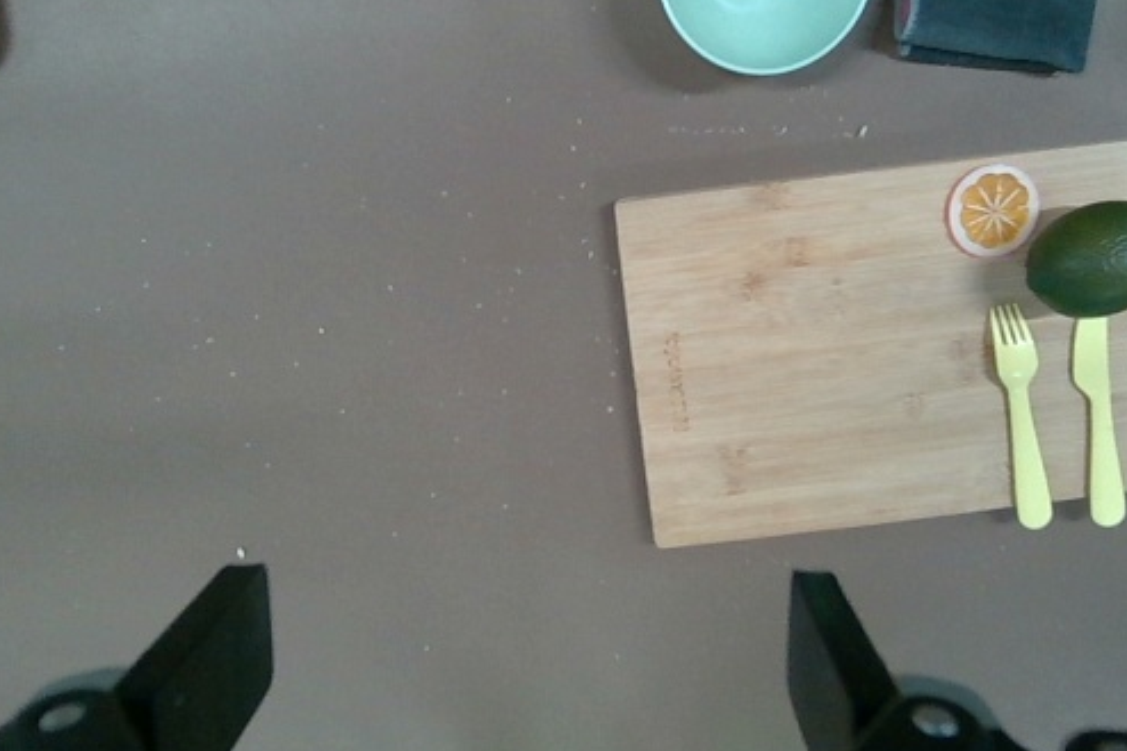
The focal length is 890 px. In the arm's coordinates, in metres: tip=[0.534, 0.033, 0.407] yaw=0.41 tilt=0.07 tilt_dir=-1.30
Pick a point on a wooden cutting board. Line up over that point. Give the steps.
Wooden cutting board: pixel (822, 393)
Where the gripper would land: (579, 245)
Gap right in the image: about 0.156 m
Gap up in the image: about -0.095 m
Image right, in the arm's axes = (cos(yaw), sin(yaw)) = (cos(0.41), sin(0.41)) = (0.917, 0.399)
Image up, in the arm's axes = (-sin(yaw), cos(yaw)) = (-0.399, 0.917)
Move = gap right * image right + gap up * image up = 0.156 * (0.917, 0.399) + (-0.095) * (-0.399, 0.917) = (0.181, -0.025) m
Target = tip + move = (0.534, 0.033) + (0.181, -0.025) = (0.715, 0.008) m
Distance to move = sqrt(0.181^2 + (-0.025)^2) = 0.183 m
Already lined up (within 0.02 m)? 0.183 >= 0.02, so no
